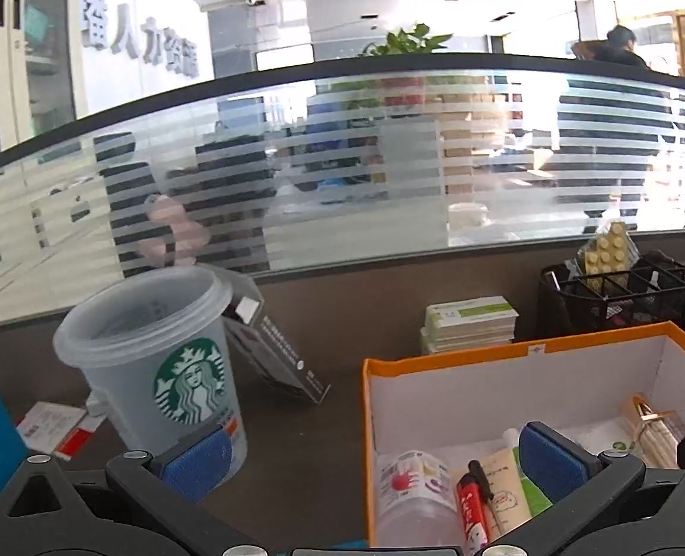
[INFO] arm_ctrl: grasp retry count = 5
Depth estimate for the plastic cup at x=162, y=361, please. [m]
0.305 m
Find the depth of point x=53, y=333. [m]
0.497 m
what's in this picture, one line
A gripper's view of an office desk with a translucent Starbucks cup, an orange-edged bin of small items and a striped glass divider behind them.
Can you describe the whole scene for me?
A dark desk in an office holds a translucent Starbucks cup, a box leaning behind it, a stack of small packs and an orange-edged bin with a bottle, tubes and other small items. A black basket sits at the right, and a striped glass partition runs along the back of the desk. Beyond the glass there's a bright office with a green plant and a person near the top right.
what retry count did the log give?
The log gives a grasp retry count of 5.
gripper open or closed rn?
The gripper is open, with a wide gap between its two blue pads.
Which of point x=415, y=515 and point x=631, y=379 is the camera farther from?
Point x=631, y=379
